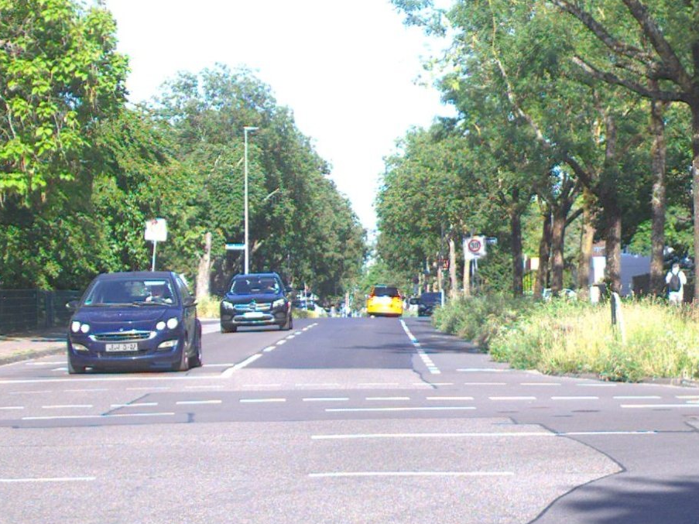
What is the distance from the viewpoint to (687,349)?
33501 millimetres

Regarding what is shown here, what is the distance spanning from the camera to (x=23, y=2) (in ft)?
173

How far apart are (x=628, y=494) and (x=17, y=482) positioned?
4.44 meters

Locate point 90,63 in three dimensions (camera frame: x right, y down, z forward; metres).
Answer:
(-5.18, -3.93, 53.15)

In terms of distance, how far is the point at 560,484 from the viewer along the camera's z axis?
57.9 ft

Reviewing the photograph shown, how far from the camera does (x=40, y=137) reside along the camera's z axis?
53546 mm

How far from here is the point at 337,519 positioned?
1524 cm

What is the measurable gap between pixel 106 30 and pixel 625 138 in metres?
16.6

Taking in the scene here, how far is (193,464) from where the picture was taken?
19796 millimetres

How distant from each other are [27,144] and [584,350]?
19.7 metres

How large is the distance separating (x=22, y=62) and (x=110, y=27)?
216 cm

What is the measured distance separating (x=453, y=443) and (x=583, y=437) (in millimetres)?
1156

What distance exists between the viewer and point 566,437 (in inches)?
870

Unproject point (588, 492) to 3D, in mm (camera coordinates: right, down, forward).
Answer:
(1529, 1467, 16901)

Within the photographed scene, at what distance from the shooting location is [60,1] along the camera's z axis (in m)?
52.6

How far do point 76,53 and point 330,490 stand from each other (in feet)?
128

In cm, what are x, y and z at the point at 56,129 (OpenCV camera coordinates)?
(-599, -268, 5451)

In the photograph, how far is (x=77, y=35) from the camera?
5450cm
